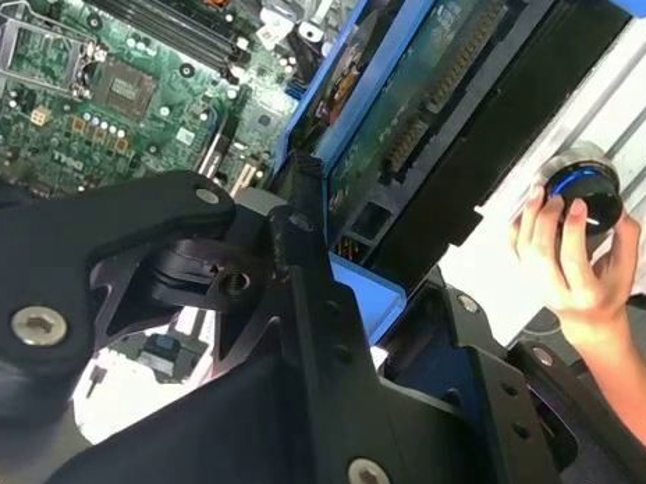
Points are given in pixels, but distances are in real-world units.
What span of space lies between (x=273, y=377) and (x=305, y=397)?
0.01 metres

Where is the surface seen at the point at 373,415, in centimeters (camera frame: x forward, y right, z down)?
(7.3, 0.7, 2.3)

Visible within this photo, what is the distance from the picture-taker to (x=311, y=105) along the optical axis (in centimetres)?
19.5

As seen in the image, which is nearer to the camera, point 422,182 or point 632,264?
point 422,182

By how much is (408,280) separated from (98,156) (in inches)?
15.84

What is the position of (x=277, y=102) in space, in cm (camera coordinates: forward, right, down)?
(44.1, -3.6, -11.2)

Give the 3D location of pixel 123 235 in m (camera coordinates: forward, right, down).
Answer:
(0.086, -0.031, -0.001)

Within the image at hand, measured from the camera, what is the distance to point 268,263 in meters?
0.11

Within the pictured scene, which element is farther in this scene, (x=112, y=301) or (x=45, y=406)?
(x=112, y=301)

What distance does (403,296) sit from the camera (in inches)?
4.88

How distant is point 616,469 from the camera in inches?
3.73

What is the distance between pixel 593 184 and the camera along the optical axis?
451mm

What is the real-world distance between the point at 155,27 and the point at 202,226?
1.172 ft

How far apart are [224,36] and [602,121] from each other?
31.9cm

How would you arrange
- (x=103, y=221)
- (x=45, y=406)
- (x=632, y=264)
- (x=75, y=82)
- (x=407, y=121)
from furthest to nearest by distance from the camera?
1. (x=632, y=264)
2. (x=75, y=82)
3. (x=407, y=121)
4. (x=103, y=221)
5. (x=45, y=406)

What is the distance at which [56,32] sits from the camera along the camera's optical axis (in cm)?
40.3

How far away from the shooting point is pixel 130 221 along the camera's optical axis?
8.9cm

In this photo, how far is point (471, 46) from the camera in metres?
0.11

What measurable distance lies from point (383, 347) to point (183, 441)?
0.236 ft

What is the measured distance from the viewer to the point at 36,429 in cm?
6.5

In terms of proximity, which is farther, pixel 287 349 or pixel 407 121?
pixel 407 121

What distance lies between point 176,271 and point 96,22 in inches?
14.86

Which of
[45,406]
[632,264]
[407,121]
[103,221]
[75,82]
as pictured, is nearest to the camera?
[45,406]
